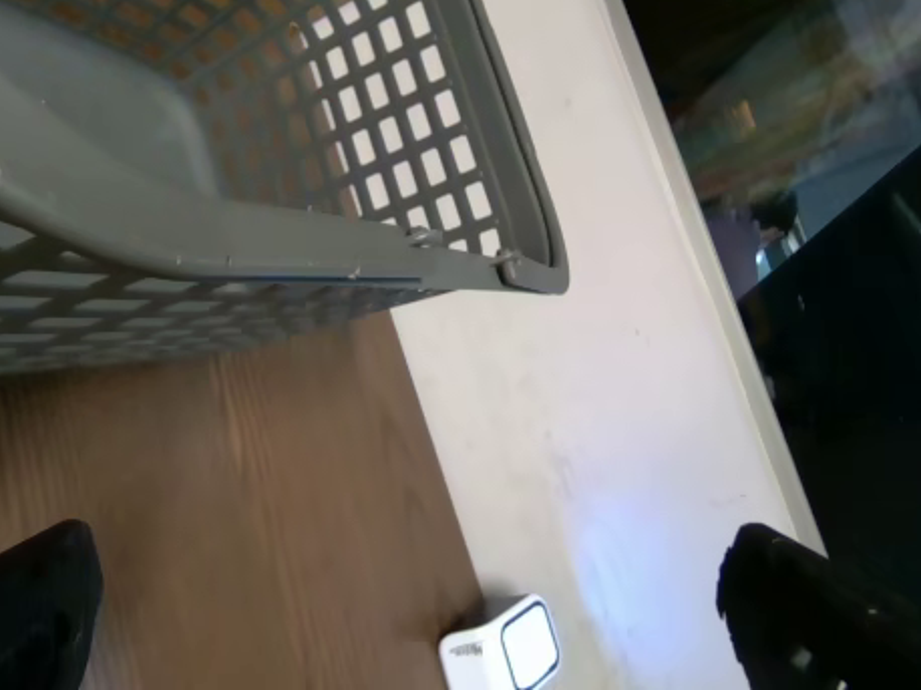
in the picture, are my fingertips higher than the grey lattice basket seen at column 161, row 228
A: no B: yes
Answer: A: no
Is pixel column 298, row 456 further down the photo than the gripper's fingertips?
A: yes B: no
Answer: B: no
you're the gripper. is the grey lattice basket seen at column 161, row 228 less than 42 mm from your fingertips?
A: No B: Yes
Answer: A: No
